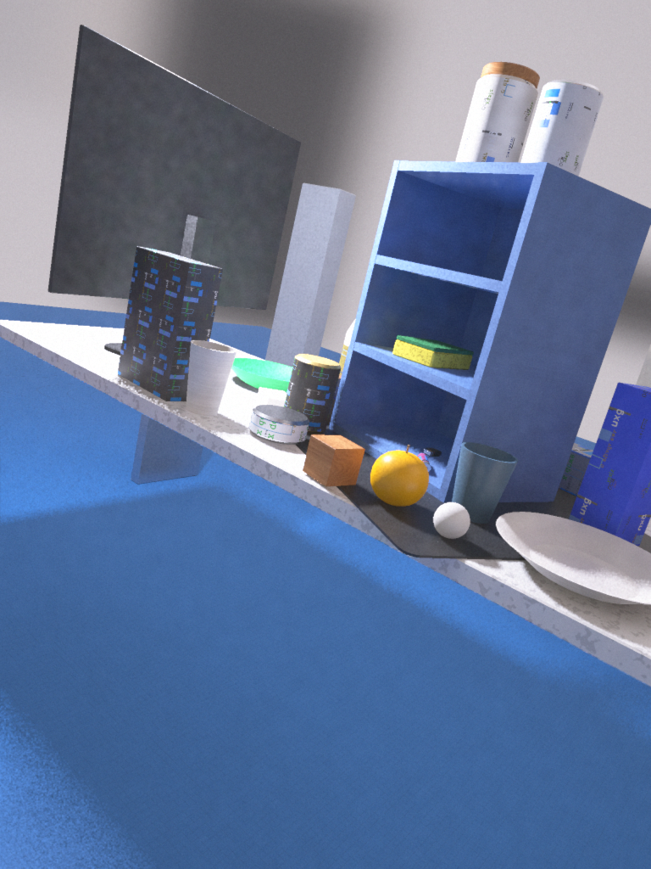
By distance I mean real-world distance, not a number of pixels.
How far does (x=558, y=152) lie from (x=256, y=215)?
75.5cm

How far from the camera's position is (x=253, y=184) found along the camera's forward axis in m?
1.35

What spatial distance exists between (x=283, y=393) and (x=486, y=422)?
42.2 centimetres

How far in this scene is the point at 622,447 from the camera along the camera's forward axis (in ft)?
2.63

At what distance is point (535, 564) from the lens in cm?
65.7

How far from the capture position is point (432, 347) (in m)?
0.92

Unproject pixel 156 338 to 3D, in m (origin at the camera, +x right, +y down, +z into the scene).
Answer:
(-0.263, -0.150, 1.006)

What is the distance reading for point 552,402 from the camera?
87.8cm

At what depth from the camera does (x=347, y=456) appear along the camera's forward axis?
2.599 ft

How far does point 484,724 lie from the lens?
142.4 cm

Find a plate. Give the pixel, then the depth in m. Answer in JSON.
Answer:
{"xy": [580, 557], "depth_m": 0.750}

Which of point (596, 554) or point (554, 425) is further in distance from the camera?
point (554, 425)

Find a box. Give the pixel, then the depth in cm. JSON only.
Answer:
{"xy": [166, 320], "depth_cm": 98.6}

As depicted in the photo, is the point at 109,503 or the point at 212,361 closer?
the point at 212,361

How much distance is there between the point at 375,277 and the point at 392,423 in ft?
0.84

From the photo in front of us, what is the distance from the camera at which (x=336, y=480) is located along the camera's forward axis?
0.79 meters

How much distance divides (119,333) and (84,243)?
415mm

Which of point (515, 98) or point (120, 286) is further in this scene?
point (120, 286)

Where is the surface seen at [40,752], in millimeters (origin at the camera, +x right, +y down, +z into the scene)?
(-476, 529, 1079)
